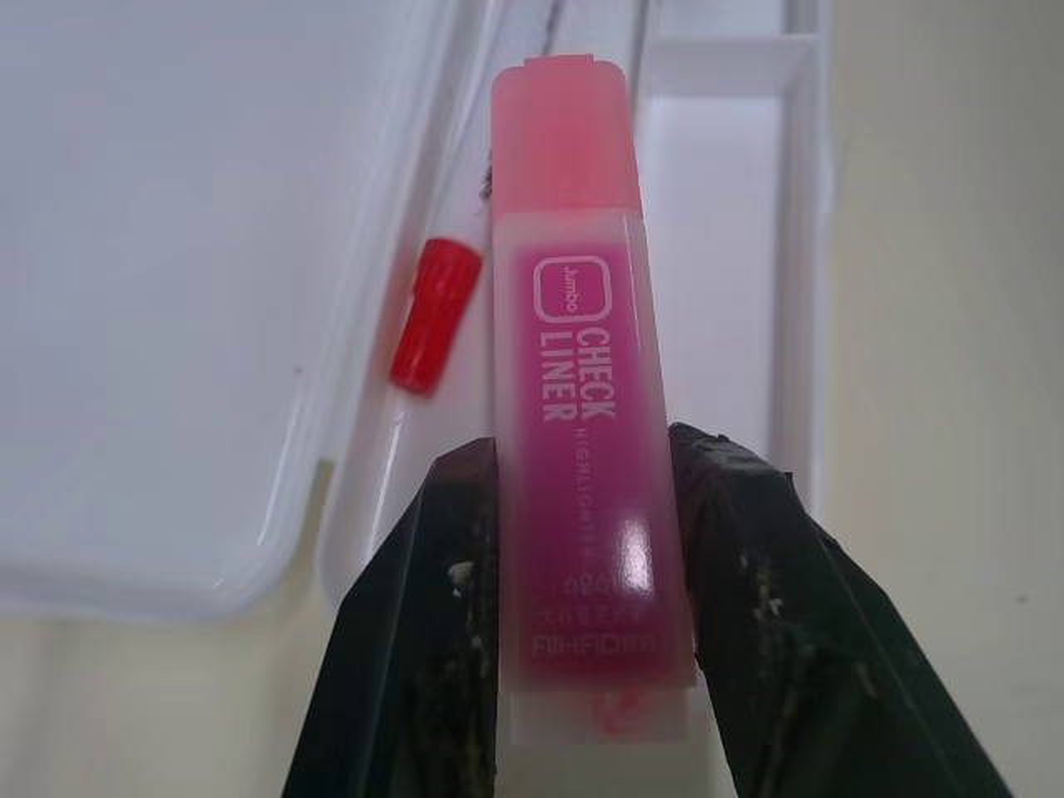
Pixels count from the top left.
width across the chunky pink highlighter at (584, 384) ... 2.3 centimeters
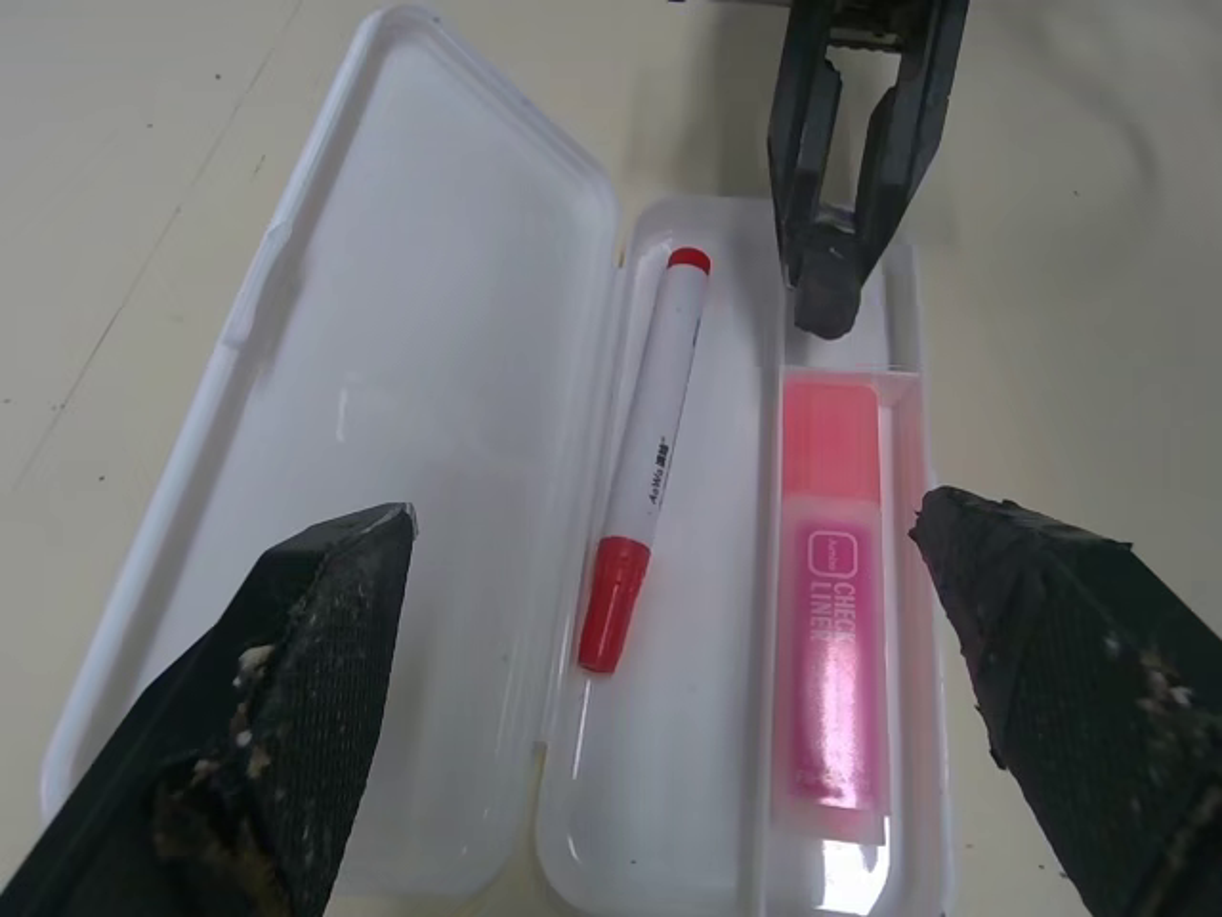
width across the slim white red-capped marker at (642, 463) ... 1.4 centimeters
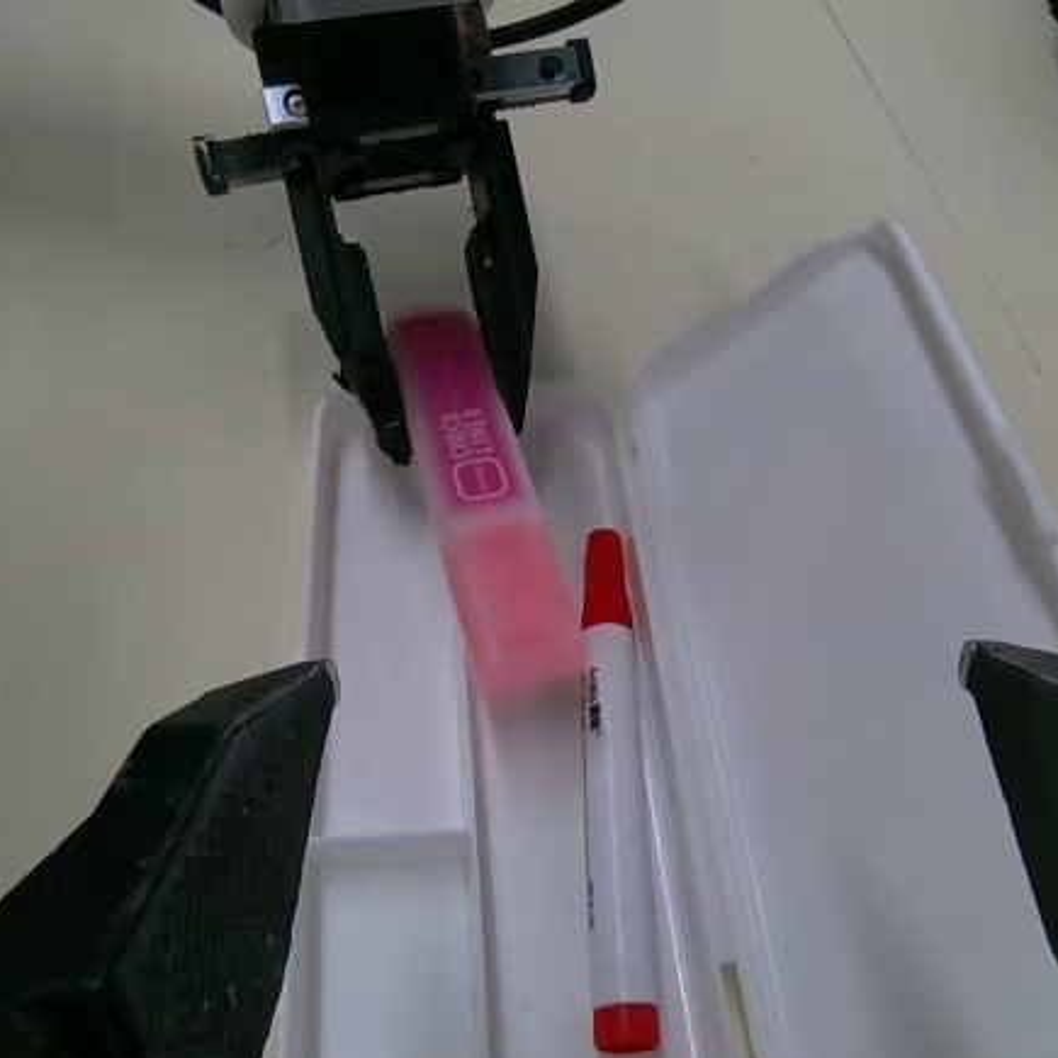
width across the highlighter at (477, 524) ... 2.6 centimeters
